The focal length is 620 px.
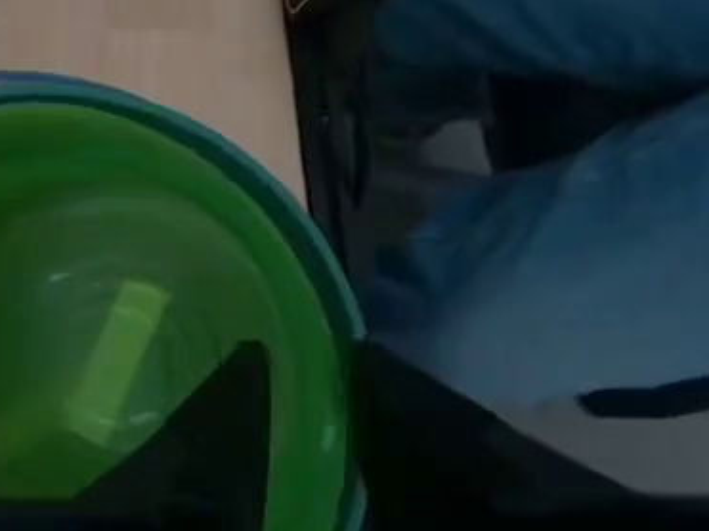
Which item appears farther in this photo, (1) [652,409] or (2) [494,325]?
(1) [652,409]

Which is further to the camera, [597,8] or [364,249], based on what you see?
[597,8]

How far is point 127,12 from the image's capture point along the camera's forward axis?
232 millimetres

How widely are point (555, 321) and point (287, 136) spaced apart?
10.97 inches

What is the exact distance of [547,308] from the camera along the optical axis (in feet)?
1.515

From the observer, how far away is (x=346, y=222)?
265 millimetres

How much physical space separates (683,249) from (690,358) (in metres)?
0.077

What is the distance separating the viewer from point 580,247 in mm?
472

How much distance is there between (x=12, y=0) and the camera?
213 millimetres

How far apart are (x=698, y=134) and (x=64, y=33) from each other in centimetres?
46.6

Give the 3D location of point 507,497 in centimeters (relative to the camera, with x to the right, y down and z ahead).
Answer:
(1.4, 2.1, 5.9)

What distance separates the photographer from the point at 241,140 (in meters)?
0.248

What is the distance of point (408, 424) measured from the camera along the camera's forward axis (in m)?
0.078

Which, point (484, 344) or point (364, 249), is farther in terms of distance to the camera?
point (484, 344)

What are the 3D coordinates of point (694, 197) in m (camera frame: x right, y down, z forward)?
(0.239, -0.049, 0.483)

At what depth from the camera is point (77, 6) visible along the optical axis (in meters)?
0.224

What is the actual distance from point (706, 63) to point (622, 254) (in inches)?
7.85

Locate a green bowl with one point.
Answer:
[25,346]
